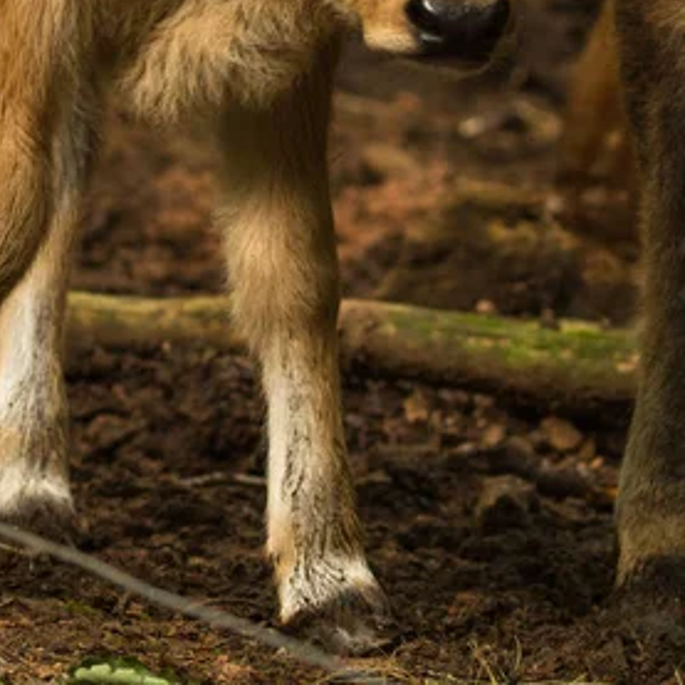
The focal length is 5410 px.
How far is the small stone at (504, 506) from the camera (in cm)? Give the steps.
Edges: (475, 504), (537, 504)
Real span ≈ 15.6 cm
Apparent span = 537 − 475 = 62 px
Depth = focal length × real span / apparent span = 5410 × 15.6 / 62 = 1361.2 cm
